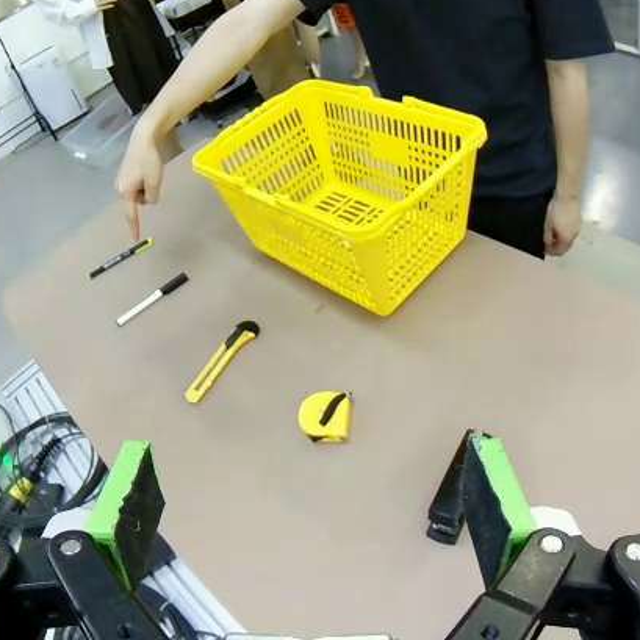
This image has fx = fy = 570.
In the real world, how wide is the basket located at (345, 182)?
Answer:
371 mm.
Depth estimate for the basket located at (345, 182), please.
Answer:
956 mm.
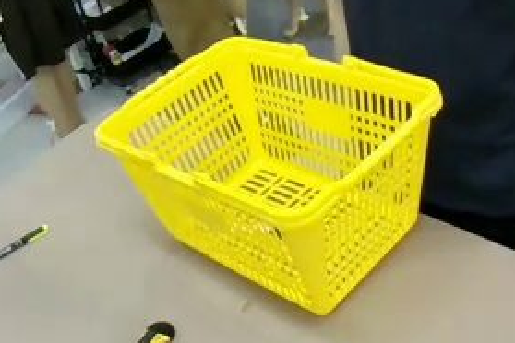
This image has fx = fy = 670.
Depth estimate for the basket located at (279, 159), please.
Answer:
950 mm.
